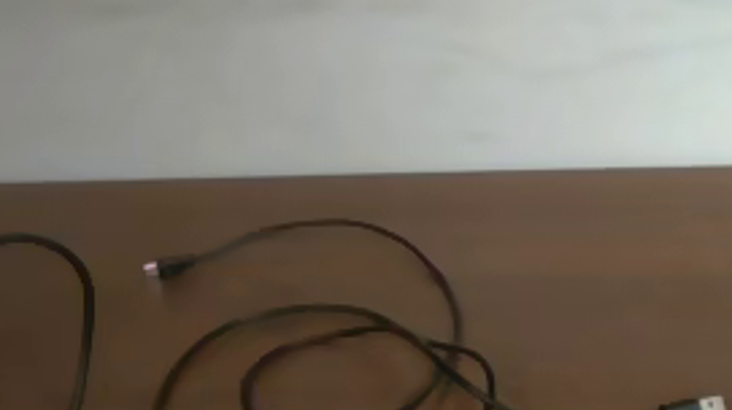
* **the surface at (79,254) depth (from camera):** 0.57 m
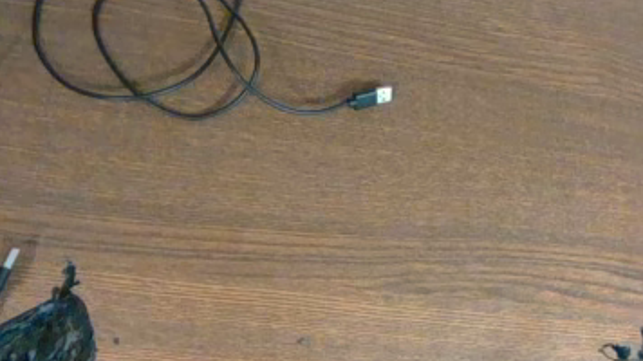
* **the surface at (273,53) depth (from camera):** 0.44 m
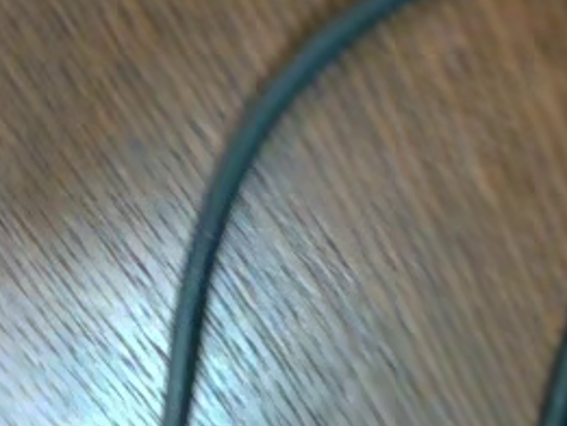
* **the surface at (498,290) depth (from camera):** 0.10 m
